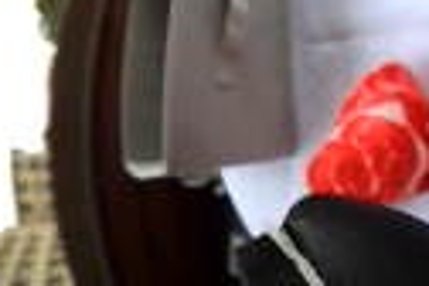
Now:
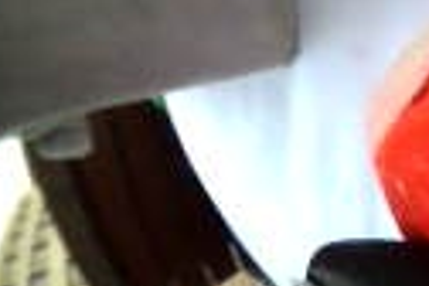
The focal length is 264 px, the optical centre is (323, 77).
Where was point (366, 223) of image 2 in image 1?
[298, 194]
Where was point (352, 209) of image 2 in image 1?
[293, 188]
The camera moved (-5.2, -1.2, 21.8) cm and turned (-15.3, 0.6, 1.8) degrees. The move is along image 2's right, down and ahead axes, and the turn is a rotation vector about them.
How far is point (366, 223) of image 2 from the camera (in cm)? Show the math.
In image 1: (298, 194)
Lens distortion: too large to triangulate
Depth by eye: about 11.7 cm
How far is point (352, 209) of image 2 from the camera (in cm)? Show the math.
In image 1: (293, 188)
Lens distortion: too large to triangulate
Depth by eye: about 12.0 cm
